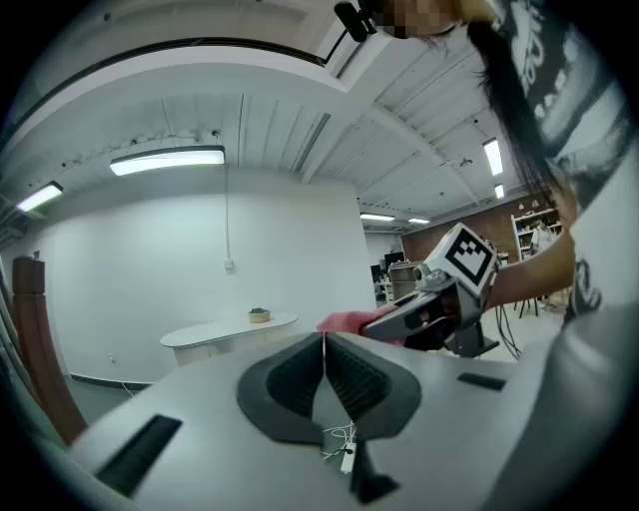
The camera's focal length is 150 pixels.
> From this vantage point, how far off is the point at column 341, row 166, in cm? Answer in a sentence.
The point at column 341, row 166 appears at a camera distance of 204.9 cm.
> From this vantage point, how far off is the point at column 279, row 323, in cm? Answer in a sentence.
The point at column 279, row 323 appears at a camera distance of 114.2 cm.
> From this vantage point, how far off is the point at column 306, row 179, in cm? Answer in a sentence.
The point at column 306, row 179 appears at a camera distance of 198.5 cm.
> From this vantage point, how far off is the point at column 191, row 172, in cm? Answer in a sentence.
The point at column 191, row 172 appears at a camera distance of 139.8 cm.
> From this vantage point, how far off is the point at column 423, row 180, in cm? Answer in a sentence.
The point at column 423, row 180 appears at a camera distance of 239.0 cm.
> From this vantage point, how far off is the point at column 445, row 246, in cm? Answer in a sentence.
The point at column 445, row 246 appears at a camera distance of 15.4 cm.
